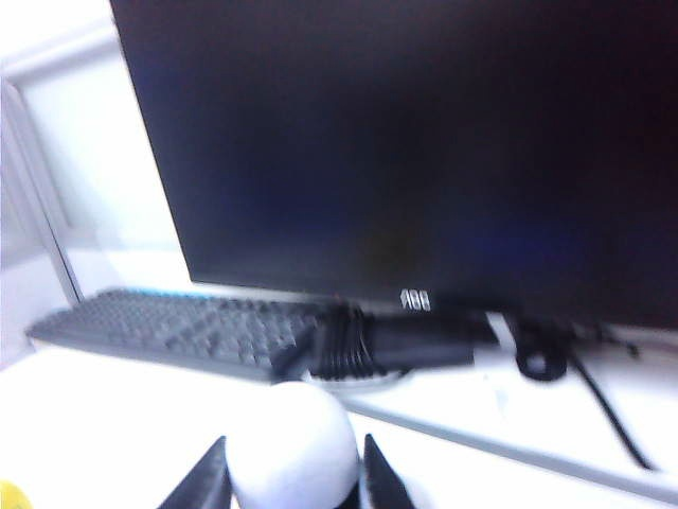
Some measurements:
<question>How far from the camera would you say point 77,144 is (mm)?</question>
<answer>719 mm</answer>
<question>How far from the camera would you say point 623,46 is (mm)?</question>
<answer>233 mm</answer>
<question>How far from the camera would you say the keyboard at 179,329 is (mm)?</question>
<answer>558 mm</answer>
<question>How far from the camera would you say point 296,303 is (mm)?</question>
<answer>556 mm</answer>
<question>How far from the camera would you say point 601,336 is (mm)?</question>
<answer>386 mm</answer>
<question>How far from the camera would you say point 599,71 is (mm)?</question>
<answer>242 mm</answer>
